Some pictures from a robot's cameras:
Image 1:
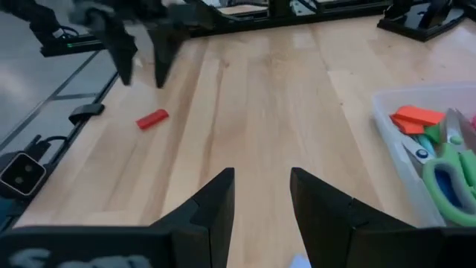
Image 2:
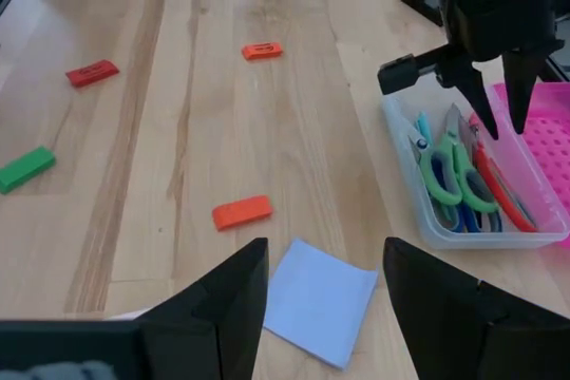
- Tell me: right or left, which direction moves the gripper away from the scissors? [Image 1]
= left
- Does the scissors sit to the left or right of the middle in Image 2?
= right
